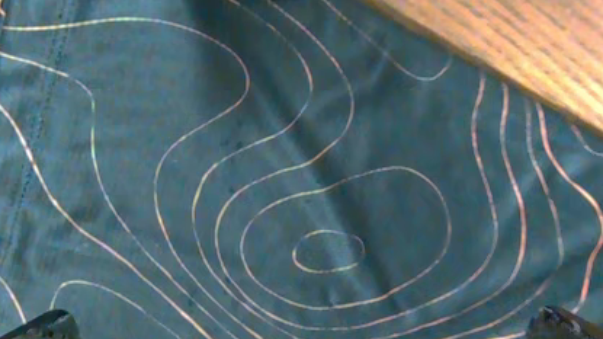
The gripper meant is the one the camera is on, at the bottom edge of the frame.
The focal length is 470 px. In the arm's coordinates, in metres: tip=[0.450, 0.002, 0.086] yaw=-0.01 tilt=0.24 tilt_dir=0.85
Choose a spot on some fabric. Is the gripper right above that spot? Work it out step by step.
Fabric: pixel (302, 210)
Where the gripper would land: (264, 187)
Offset right in the image: about 0.015 m
Offset up in the image: about -0.010 m
Image right, in the arm's axes = (cos(yaw), sin(yaw)) = (cos(-0.01), sin(-0.01)) = (1.000, -0.010)
Image up, in the arm's axes = (-sin(yaw), cos(yaw)) = (0.010, 1.000)
Move = offset right * image right + offset up * image up = 0.015 * (1.000, -0.010) + (-0.010) * (0.010, 1.000) = (0.015, -0.010) m
Target = tip + move = (0.450, 0.002) + (0.015, -0.010) = (0.465, -0.008) m
Length of the move = sqrt(0.015^2 + (-0.010)^2) = 0.018 m
Lined up (within 0.02 m)? 0.018 < 0.02, so yes
